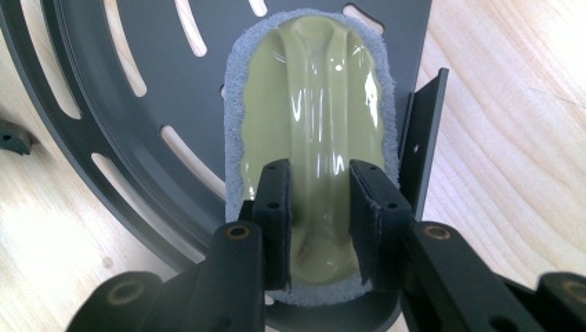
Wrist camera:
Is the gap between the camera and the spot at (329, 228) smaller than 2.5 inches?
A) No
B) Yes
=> A)
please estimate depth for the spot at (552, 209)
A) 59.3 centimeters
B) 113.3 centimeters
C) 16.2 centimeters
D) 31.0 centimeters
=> C)
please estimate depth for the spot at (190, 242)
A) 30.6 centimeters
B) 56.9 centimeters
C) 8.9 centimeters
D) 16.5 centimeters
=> D)
